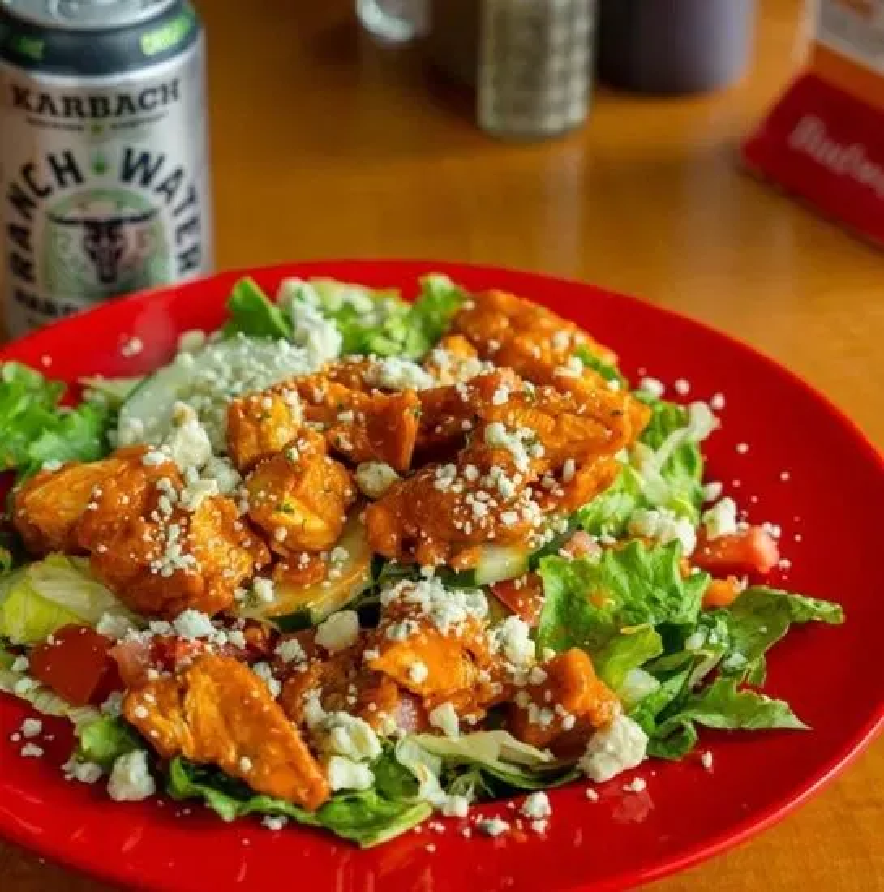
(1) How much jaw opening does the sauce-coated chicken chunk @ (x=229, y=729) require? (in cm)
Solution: 2.3 cm.
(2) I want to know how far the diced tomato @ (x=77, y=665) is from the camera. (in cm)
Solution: 67.1 cm.
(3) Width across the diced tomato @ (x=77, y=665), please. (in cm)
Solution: 1.8 cm.
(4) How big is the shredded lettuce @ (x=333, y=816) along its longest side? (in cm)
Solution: 5.9 cm.
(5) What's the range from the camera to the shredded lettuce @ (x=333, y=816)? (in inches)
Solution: 25.0 in.
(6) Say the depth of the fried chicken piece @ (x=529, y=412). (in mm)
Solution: 698 mm.
